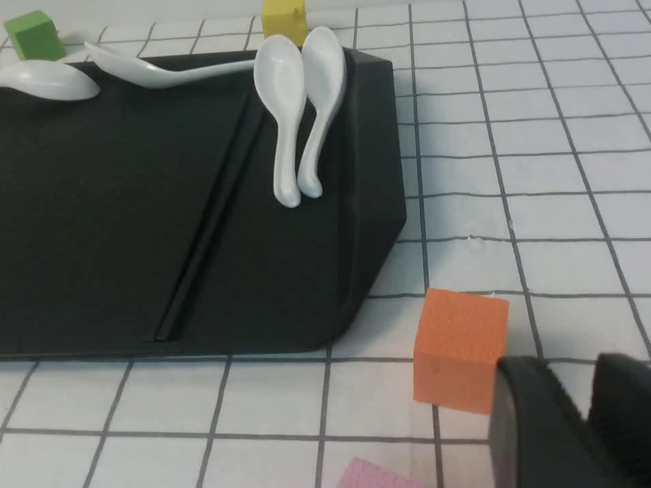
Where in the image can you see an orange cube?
[460, 346]
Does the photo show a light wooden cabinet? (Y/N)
N
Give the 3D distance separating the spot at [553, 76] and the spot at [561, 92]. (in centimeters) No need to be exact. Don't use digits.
two centimetres
